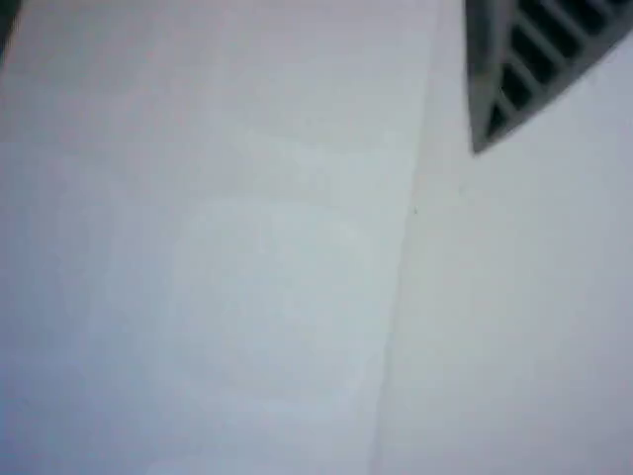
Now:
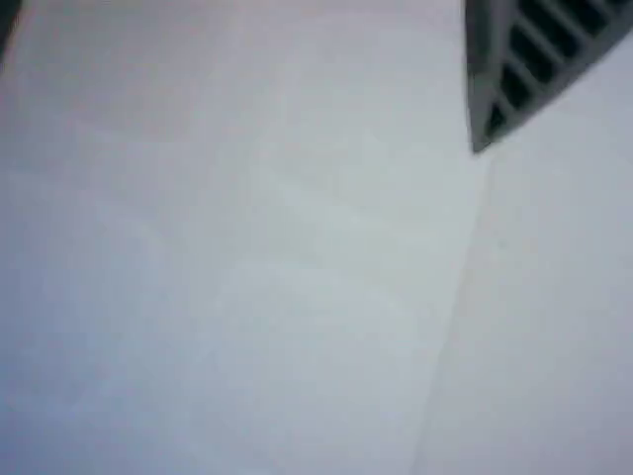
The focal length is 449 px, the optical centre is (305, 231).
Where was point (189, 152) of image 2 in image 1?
[202, 195]
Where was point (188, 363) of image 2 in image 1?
[214, 394]
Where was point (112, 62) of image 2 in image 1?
[129, 121]
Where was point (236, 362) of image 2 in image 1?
[260, 390]
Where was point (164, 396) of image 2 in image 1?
[194, 428]
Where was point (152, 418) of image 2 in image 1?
[184, 450]
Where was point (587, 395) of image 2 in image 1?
[608, 398]
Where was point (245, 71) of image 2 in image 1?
[248, 117]
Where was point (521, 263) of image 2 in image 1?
[525, 272]
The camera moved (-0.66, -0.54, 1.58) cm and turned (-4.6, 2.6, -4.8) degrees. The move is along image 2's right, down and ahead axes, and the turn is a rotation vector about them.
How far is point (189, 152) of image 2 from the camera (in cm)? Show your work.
Same point in image 1: (202, 195)
Lens distortion: small
With the camera's turn undone = (202, 195) rotated by (4.6, -2.6, 4.8) degrees = (184, 148)
Shift in x = 184 - 189 = -5 px, too small to triangulate
Depth ≈ 23.8 cm
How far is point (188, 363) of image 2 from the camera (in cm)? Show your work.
Same point in image 1: (214, 394)
Lens distortion: small
With the camera's turn undone = (214, 394) rotated by (4.6, -2.6, 4.8) degrees = (183, 347)
Shift in y = 347 - 363 = -16 px
Pixels from centre = 347 - 231 = 116 px
Depth = (focal length · move down - pixels from centre · move ahead) / shift = (449 · (-0.54) - 116 · 1.58) / (-16) = (-242.46 - 183.28) / (-16) = -425.74 / (-16) = 26.6 cm
